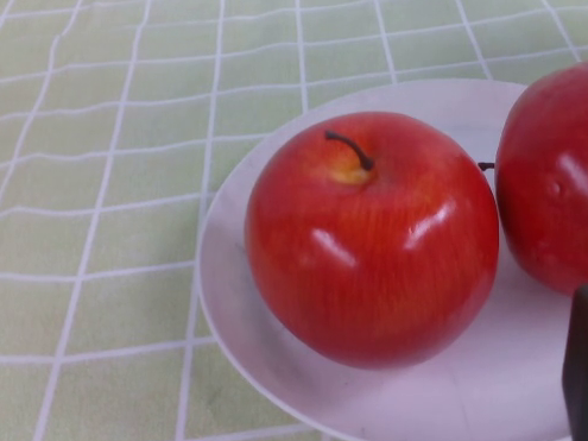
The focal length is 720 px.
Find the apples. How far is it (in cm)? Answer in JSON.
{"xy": [373, 235], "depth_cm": 19.9}
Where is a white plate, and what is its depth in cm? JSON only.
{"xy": [368, 403], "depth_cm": 23.6}
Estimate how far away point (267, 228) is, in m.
0.21
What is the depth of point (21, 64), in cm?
42.2
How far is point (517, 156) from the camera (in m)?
0.23
